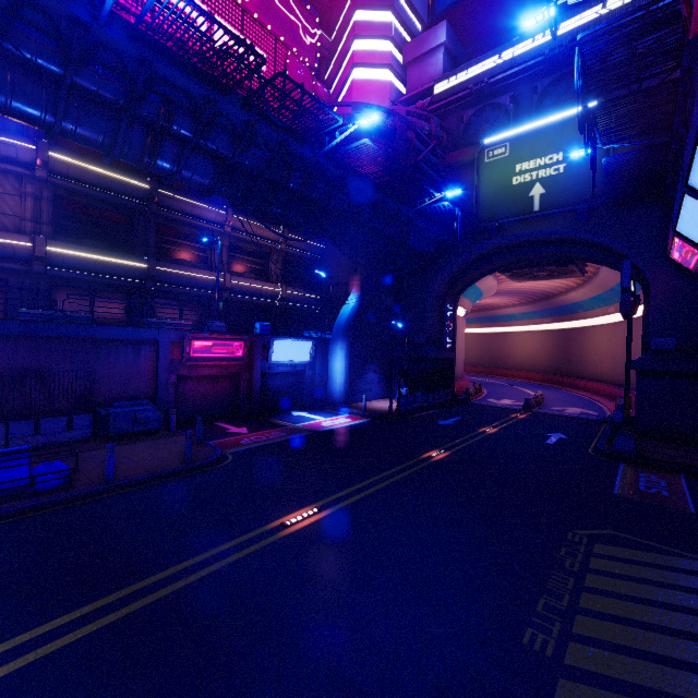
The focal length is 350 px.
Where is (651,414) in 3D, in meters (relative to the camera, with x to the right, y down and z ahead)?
(15.87, 3.46, 18.30)

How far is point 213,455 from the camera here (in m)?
12.8

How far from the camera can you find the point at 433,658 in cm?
493

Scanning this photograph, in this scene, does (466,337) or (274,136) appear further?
(466,337)

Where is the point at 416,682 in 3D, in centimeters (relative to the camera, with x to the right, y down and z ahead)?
(88, 436, 457)

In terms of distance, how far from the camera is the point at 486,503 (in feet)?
32.8

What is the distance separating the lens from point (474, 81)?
25.8 metres

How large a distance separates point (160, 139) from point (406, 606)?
15123 mm

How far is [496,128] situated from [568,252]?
11.2m

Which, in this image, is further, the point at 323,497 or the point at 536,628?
the point at 323,497

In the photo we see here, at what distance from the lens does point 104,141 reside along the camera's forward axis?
36.8 ft

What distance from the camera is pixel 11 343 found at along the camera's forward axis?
42.4ft

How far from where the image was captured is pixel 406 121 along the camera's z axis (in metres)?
21.8

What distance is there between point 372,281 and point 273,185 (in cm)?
1178

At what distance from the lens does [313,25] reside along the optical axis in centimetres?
2922

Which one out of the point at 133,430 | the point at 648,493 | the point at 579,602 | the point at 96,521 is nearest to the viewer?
the point at 579,602

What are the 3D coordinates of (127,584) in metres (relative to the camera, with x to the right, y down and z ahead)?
(-3.95, 4.18, 6.21)

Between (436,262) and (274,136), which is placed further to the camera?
(436,262)

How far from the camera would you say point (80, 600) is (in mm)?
5781

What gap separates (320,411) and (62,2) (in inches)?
776

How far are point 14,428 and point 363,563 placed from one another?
1371cm

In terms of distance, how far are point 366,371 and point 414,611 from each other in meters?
20.8

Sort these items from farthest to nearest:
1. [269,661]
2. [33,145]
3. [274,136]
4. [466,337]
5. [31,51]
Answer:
1. [466,337]
2. [33,145]
3. [274,136]
4. [31,51]
5. [269,661]
